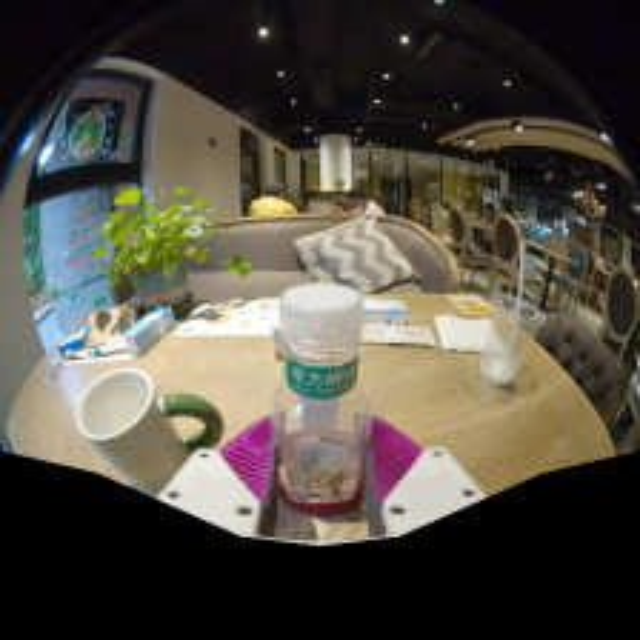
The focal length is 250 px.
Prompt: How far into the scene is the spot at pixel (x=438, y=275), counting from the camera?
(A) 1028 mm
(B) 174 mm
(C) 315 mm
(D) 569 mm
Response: A

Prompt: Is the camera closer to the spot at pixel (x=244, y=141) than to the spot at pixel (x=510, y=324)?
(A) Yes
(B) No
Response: B

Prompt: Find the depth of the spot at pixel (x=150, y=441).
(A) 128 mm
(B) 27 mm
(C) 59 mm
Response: A

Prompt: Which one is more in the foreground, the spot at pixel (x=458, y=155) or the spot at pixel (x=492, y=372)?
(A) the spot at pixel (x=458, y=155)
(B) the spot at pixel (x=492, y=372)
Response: B

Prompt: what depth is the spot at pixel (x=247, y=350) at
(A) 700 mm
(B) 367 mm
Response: B

